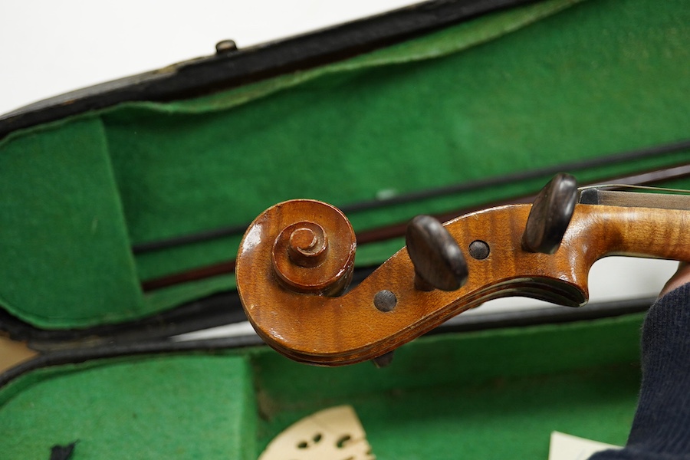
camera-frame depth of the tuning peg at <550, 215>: 9 inches.
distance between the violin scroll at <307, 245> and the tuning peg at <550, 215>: 3 inches.
